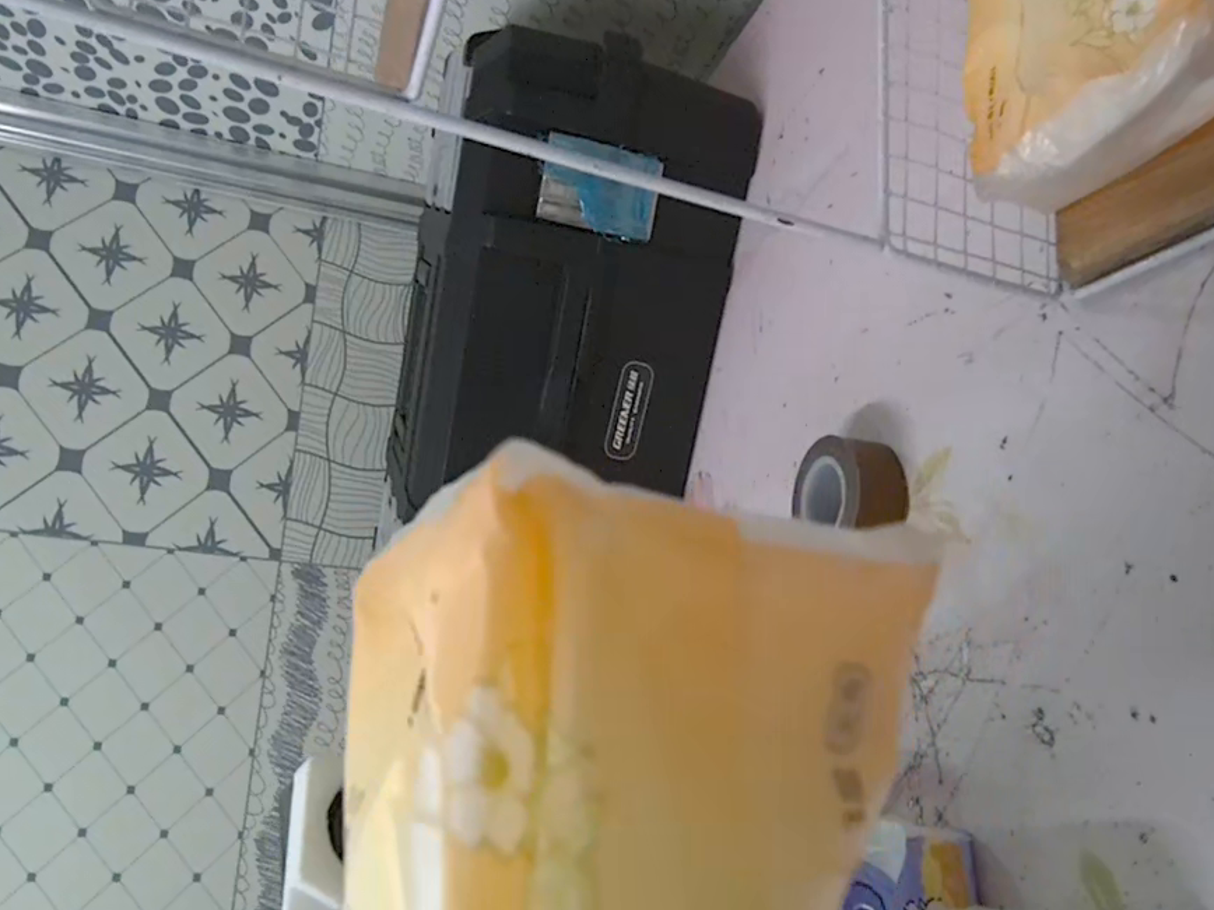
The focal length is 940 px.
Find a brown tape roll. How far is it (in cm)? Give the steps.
Pixel: (848, 478)
Edge pixels: (796, 482), (907, 482)
Span in the image = 907 - 796 = 111 px
True span ≈ 5.2 cm
Depth = focal length * true span / span in the image = 940 * 5.2 / 111 = 44.0 cm
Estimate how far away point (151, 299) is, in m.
0.816
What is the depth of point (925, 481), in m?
0.405
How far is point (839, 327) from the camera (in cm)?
48.5
